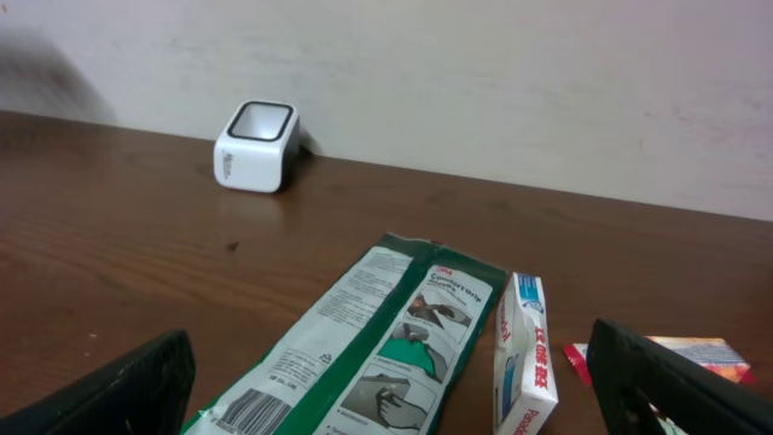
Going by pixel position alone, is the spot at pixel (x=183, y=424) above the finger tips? no
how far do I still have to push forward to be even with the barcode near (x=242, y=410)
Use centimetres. 9.7 cm
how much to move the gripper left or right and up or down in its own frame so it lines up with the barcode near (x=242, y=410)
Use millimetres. left: 88 mm; down: 139 mm
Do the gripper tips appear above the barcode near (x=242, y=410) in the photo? yes
